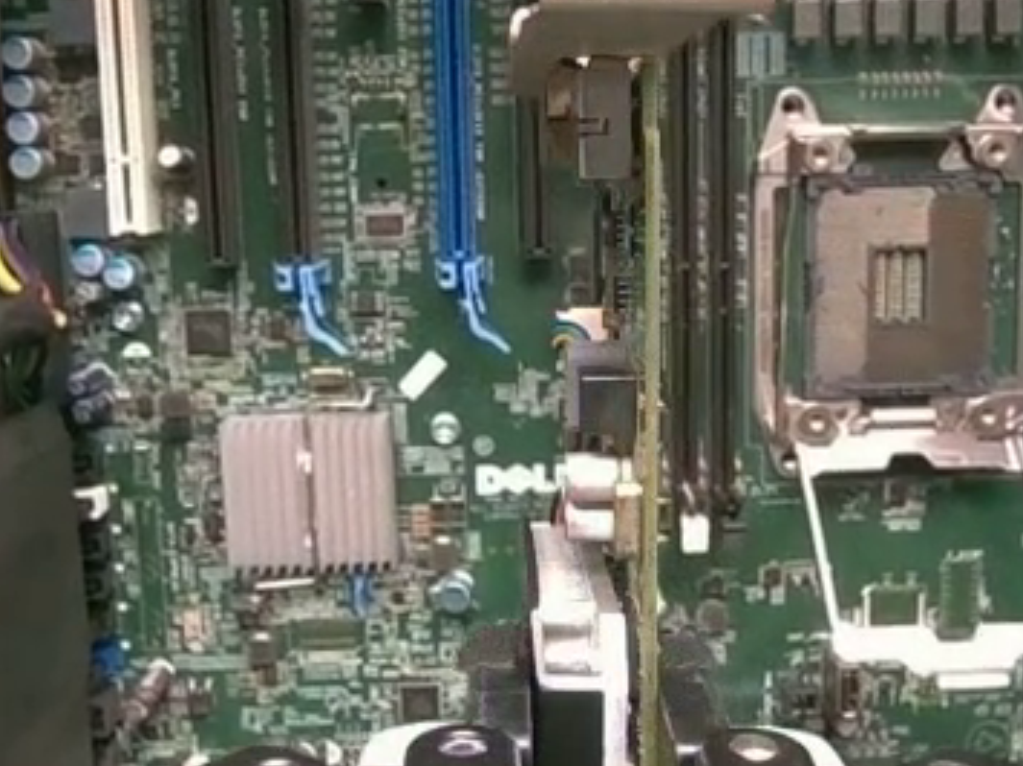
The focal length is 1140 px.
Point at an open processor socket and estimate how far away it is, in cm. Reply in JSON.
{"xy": [894, 275], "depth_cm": 29.9}
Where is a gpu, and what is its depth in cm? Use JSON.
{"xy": [577, 620], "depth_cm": 13.8}
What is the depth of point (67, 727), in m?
0.273
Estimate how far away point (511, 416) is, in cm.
30.3
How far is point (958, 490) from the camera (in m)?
0.309
